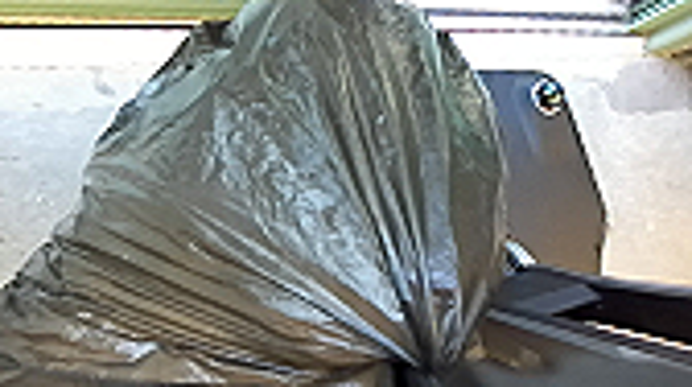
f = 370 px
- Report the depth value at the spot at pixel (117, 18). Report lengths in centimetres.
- About 70.1 centimetres from the camera.
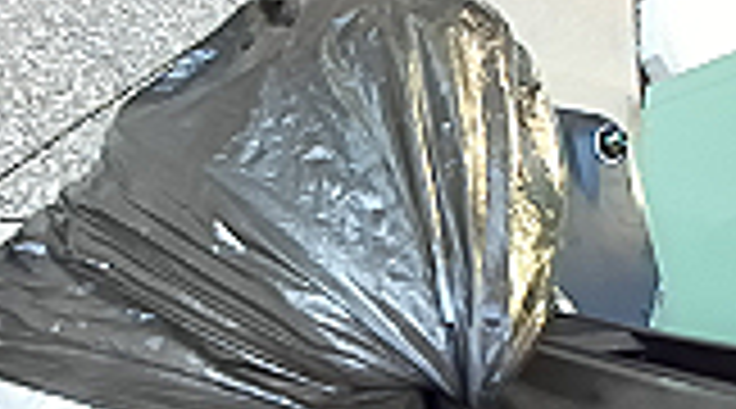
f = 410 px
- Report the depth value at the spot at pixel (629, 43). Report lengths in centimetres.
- About 109.7 centimetres from the camera.
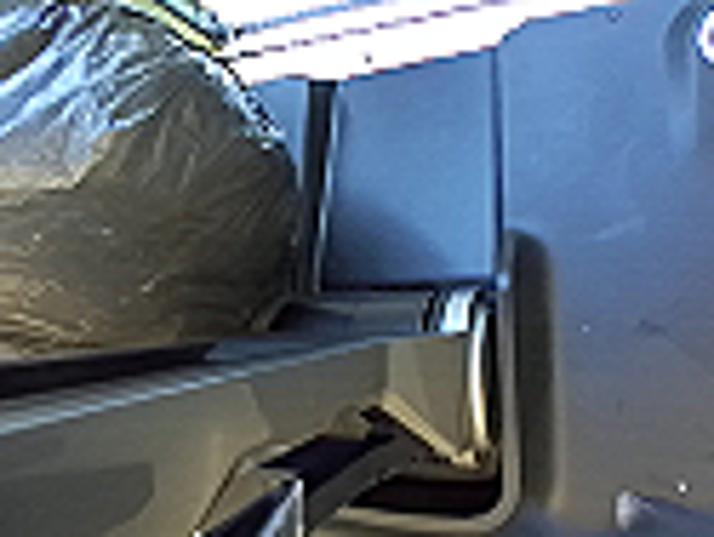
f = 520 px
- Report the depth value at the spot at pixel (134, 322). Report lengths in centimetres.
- About 31.5 centimetres from the camera.
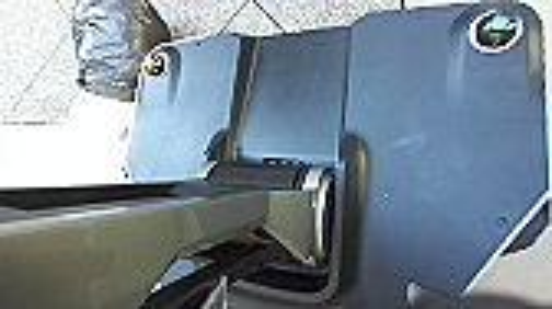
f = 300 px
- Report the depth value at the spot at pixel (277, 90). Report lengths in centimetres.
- About 54.6 centimetres from the camera.
